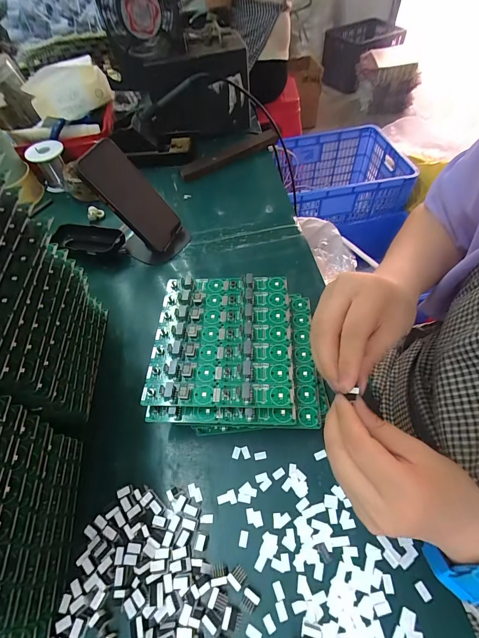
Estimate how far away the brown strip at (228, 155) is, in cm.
59.5
